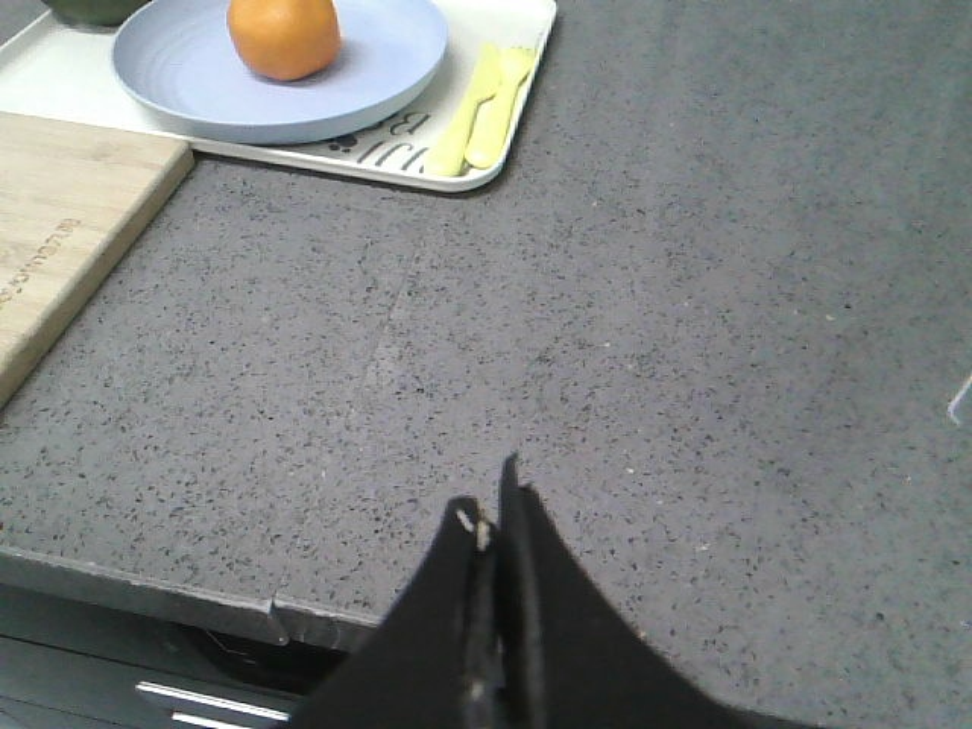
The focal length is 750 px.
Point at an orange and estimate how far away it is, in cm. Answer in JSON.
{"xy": [284, 38], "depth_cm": 48.5}
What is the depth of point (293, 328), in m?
0.383
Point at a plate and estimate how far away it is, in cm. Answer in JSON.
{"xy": [176, 61], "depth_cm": 53.9}
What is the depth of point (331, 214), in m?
0.443
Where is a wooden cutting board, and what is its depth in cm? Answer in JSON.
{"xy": [82, 189], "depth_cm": 43.9}
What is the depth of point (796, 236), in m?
0.437
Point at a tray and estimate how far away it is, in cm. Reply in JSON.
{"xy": [55, 67], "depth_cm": 54.6}
